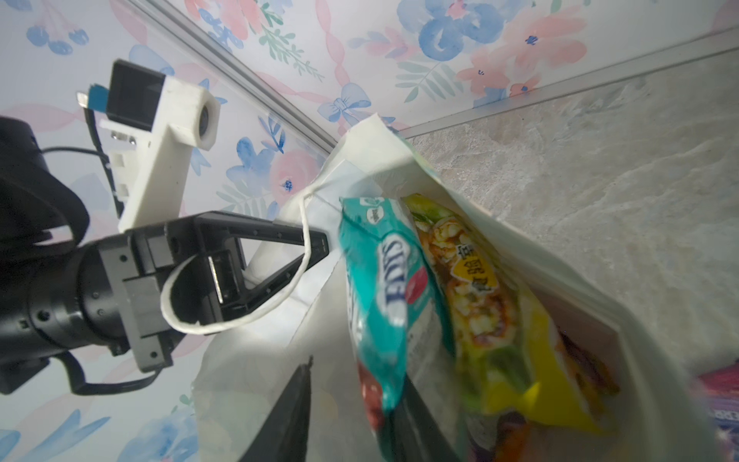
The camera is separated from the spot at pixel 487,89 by 0.402 m.
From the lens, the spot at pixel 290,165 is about 0.628 m away.
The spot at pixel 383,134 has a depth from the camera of 0.128 m.
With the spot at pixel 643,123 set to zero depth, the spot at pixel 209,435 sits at -0.113 m.
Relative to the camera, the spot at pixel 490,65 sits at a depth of 0.367 m.
